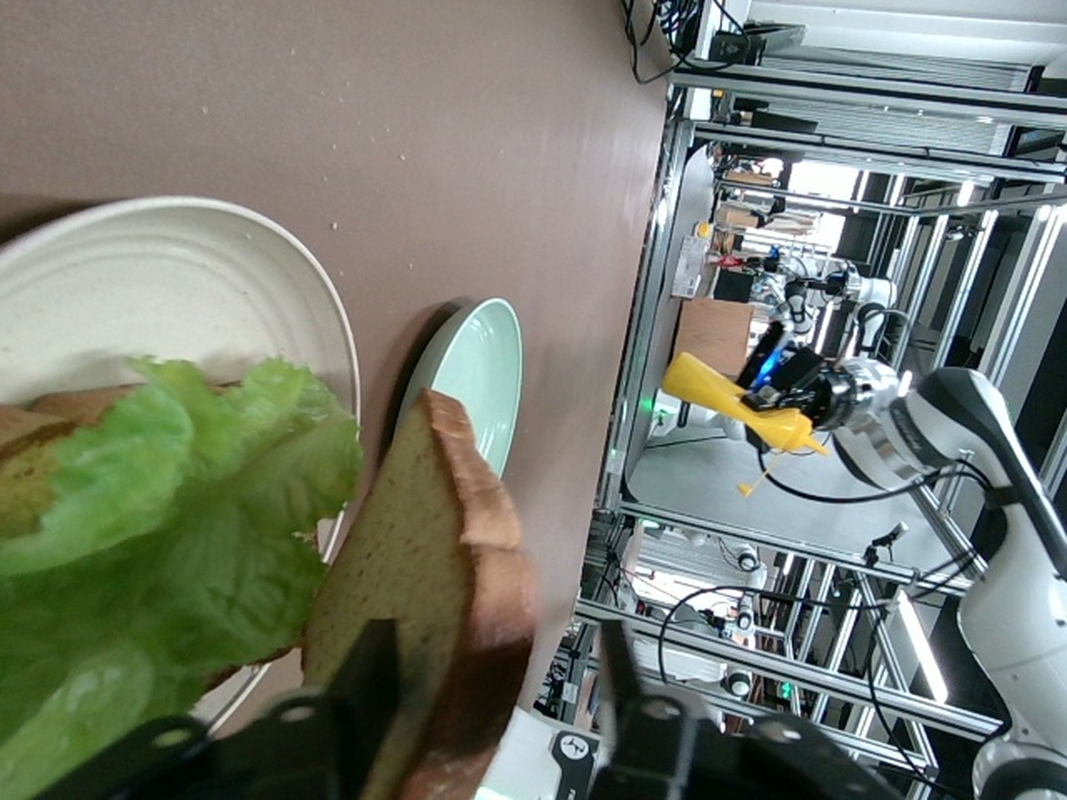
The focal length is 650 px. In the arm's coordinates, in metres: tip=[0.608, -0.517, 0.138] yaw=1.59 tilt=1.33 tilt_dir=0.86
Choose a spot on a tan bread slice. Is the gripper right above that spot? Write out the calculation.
Tan bread slice: at (430, 559)
Where the gripper would land: (362, 608)
Gap right in the picture ≈ 0.006 m
Gap up in the picture ≈ 0.025 m
Picture right, in the arm's axes = (cos(yaw), sin(yaw)) = (cos(1.59), sin(1.59)) = (-0.019, 1.000)
Picture up, in the arm's axes = (-sin(yaw), cos(yaw)) = (-1.000, -0.019)
Move = gap right · picture right + gap up · picture up = 0.006 · (-0.019, 1.000) + 0.025 · (-1.000, -0.019) = (-0.025, 0.006) m
New position = tip + move = (0.608, -0.517) + (-0.025, 0.006) = (0.583, -0.511) m
Distance to move = √((-0.025)² + 0.006²) = 0.026 m
Lined up (within 0.02 m)? 0.026 ≥ 0.02, so no
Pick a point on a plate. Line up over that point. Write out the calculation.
Plate: at (472, 359)
Where the gripper would land: (362, 608)
Gap right in the picture ≈ 0.272 m
Gap up in the picture ≈ -0.162 m, after correcting for the viewing angle (in raw pixels, the point is above the landing spot)
Picture right, in the arm's axes = (cos(yaw), sin(yaw)) = (cos(1.59), sin(1.59)) = (-0.019, 1.000)
Picture up, in the arm's axes = (-sin(yaw), cos(yaw)) = (-1.000, -0.019)
Move = gap right · picture right + gap up · picture up = 0.272 · (-0.019, 1.000) + (-0.162) · (-1.000, -0.019) = (0.157, 0.275) m
New position = tip + move = (0.608, -0.517) + (0.157, 0.275) = (0.765, -0.242) m
Distance to move = √(0.157² + 0.275²) = 0.317 m
Lined up before the move (within 0.02 m)? 0.317 ≥ 0.02, so no
